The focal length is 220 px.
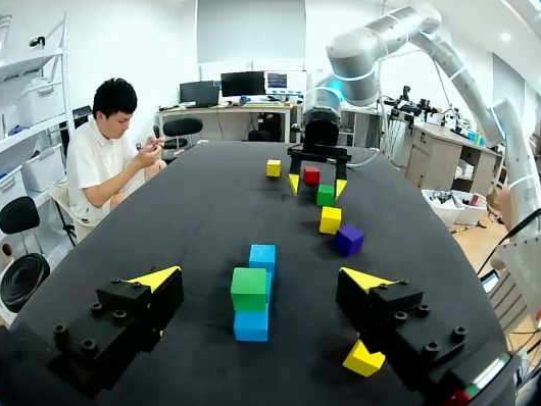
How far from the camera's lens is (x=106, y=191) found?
756mm

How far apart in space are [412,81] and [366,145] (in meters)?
1.285

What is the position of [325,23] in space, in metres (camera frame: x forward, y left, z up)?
(2.251, -0.848, 2.589)

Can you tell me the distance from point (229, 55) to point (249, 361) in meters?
3.499

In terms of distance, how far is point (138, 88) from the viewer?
194.9cm

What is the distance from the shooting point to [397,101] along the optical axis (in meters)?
1.831

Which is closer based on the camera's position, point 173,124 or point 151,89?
point 173,124

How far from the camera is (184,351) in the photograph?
0.164m

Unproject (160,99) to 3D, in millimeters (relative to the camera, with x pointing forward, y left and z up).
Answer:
(2442, 1510, 1426)

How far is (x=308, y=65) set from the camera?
2.620m

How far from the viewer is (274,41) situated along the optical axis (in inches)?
98.00

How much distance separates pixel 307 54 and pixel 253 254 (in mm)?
3223

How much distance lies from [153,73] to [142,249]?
9.512 ft

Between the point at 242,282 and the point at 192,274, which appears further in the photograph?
the point at 192,274

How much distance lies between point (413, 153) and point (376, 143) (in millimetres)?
890

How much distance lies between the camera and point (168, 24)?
2096mm

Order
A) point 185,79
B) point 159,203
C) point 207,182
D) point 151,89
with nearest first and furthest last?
point 159,203
point 207,182
point 151,89
point 185,79

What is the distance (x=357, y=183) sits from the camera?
0.485 meters

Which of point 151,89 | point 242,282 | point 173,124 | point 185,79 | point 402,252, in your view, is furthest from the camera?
point 185,79

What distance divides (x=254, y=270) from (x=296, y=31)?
337.9 centimetres

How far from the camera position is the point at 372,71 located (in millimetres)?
352

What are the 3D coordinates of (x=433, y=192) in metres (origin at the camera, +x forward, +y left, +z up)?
(1.598, -1.538, 0.078)

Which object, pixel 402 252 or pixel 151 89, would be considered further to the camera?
pixel 151 89
